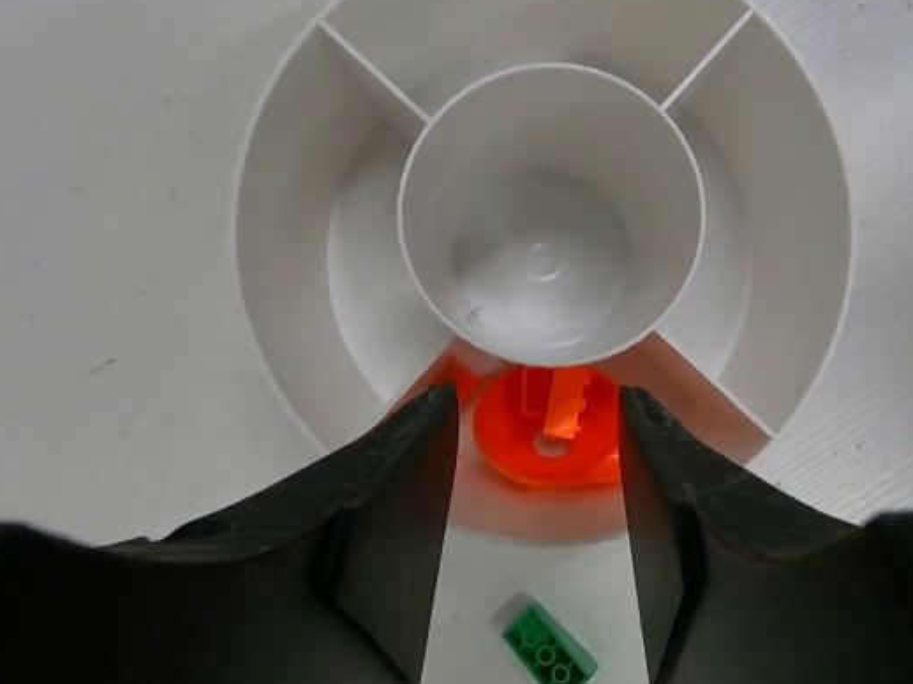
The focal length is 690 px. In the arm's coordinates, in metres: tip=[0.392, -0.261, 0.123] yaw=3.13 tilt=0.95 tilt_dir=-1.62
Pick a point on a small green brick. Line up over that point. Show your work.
Small green brick: at (552, 656)
Spot straight below the gripper: (533, 389)
Error right in the picture ≈ 0.006 m
Error up in the picture ≈ -0.095 m
Picture right, in the arm's axes = (cos(yaw), sin(yaw)) = (cos(3.13), sin(3.13)) = (-1.000, 0.012)
Picture up, in the arm's axes = (-sin(yaw), cos(yaw)) = (-0.012, -1.000)
Move = error right * picture right + error up * picture up = 0.006 * (-1.000, 0.012) + (-0.095) * (-0.012, -1.000) = (-0.005, 0.095) m
New position = tip + move = (0.392, -0.261) + (-0.005, 0.095) = (0.387, -0.166) m
Length of the move = sqrt((-0.005)^2 + 0.095^2) = 0.095 m
Lined up before moving (within 0.02 m)? 0.095 >= 0.02, so no
